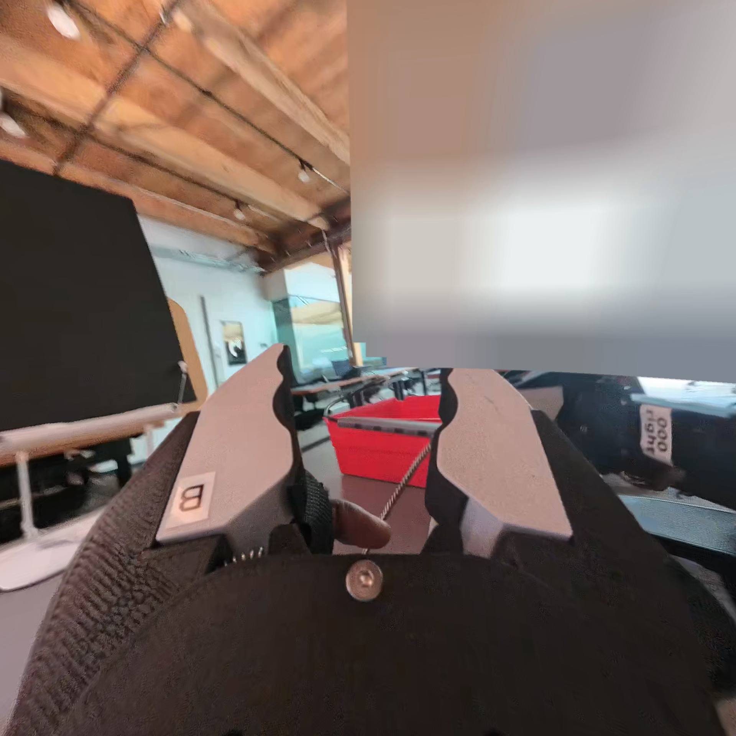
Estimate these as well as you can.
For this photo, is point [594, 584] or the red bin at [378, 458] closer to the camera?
Point [594, 584] is closest.
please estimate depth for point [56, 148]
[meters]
I'd say 3.073 m.
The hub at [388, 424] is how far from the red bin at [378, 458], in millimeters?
65 mm or so.
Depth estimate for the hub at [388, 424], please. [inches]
Somewhere near 17.5 in.
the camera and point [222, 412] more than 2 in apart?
yes
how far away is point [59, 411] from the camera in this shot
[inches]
I'd say 16.1 in.
